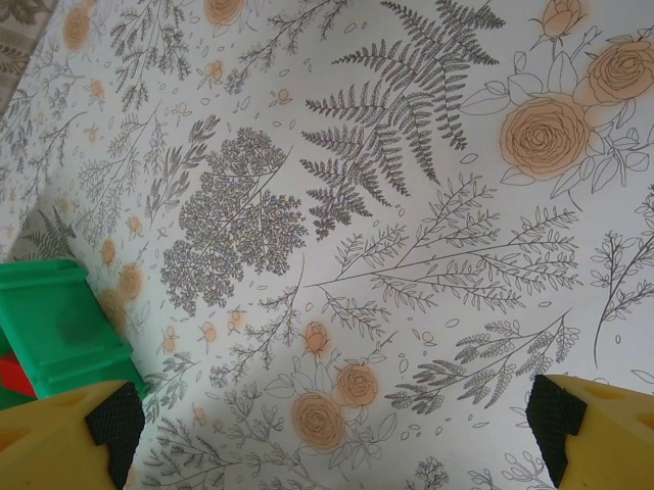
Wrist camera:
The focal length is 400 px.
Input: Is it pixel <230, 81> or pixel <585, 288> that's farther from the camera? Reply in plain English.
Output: Looks like pixel <230, 81>.
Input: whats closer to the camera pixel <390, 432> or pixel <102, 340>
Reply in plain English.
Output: Pixel <390, 432> is in front.
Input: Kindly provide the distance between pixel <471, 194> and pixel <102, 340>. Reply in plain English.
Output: About 0.320 m apart.
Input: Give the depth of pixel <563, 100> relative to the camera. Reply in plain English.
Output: The camera is 0.191 m from pixel <563, 100>.
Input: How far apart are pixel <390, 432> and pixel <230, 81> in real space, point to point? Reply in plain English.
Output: Best guess: 0.259 m.
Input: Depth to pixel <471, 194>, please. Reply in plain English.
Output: The depth is 0.213 m.
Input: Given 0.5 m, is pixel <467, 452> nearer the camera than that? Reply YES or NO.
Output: YES
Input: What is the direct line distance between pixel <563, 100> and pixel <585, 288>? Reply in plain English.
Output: It's about 0.092 m.
